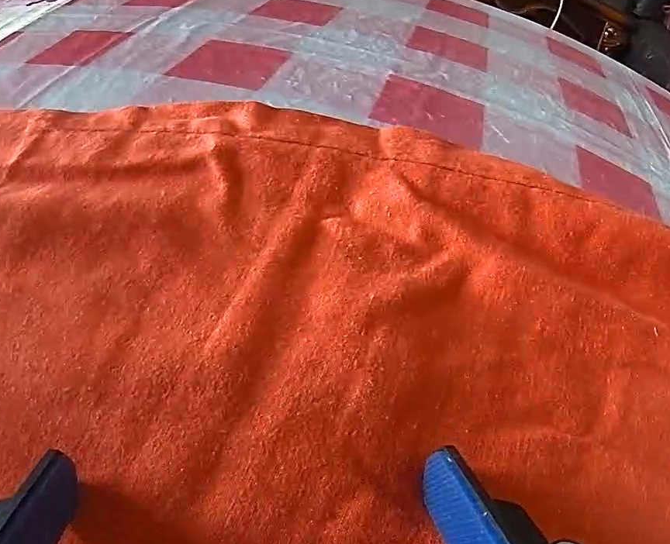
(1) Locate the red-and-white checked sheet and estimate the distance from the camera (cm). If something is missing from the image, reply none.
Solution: (326, 46), 28.2cm
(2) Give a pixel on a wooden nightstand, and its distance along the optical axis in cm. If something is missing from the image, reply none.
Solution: none
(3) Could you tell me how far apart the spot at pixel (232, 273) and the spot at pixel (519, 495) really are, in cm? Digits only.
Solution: 10.6
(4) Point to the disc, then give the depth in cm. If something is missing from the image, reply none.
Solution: none
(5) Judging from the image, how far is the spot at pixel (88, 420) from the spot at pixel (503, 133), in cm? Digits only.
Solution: 23.6
